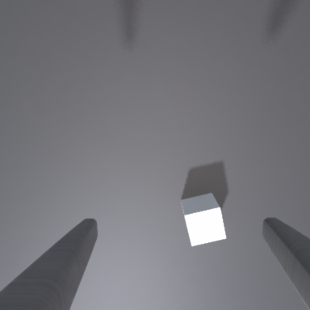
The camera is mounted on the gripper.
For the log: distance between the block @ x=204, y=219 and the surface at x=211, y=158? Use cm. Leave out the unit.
5.0
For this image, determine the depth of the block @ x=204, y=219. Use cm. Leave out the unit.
20.1
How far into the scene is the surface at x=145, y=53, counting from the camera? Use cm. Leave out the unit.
19.4
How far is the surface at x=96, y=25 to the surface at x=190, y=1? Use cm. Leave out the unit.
6.9
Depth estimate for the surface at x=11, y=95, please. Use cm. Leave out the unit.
20.1
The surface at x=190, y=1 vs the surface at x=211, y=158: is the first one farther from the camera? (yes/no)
no
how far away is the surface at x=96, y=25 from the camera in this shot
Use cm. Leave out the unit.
18.9
